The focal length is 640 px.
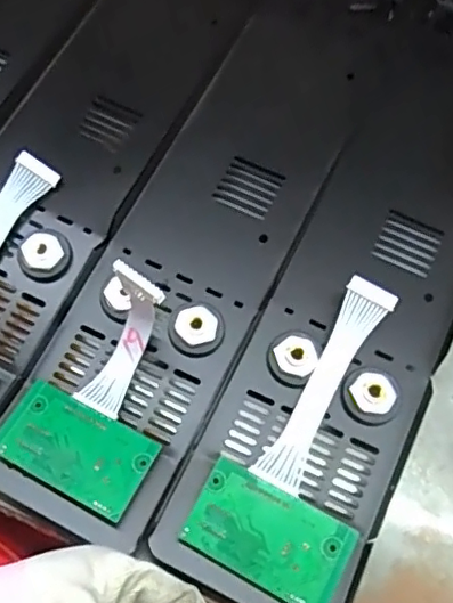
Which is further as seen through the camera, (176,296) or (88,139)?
(88,139)

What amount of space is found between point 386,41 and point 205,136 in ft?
0.46

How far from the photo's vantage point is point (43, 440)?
315 mm

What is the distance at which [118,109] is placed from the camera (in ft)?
1.33

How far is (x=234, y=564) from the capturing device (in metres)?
0.30

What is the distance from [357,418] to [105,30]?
297mm

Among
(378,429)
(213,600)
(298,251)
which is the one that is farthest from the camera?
(298,251)

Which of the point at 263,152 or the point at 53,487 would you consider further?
the point at 263,152

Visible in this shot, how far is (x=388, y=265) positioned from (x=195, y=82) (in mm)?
169

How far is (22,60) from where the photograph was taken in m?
0.42

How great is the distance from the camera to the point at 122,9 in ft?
1.42

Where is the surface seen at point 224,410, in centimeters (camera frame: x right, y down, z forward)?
(-0.1, 5.8, 33.7)

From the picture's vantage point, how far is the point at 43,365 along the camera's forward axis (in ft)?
1.13

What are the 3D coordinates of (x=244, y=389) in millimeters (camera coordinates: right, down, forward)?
(9, 47, 342)

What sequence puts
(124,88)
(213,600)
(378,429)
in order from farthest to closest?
(124,88)
(378,429)
(213,600)

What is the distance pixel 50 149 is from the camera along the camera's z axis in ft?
1.29

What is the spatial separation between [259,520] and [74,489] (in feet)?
0.29

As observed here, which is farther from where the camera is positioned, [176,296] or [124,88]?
[124,88]

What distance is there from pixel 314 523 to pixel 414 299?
0.456 ft

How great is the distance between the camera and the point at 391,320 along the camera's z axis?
36.4 centimetres

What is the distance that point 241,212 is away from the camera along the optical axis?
387 millimetres

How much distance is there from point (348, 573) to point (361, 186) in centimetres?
22.1

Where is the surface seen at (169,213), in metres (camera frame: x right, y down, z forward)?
(-0.034, -0.052, 0.384)
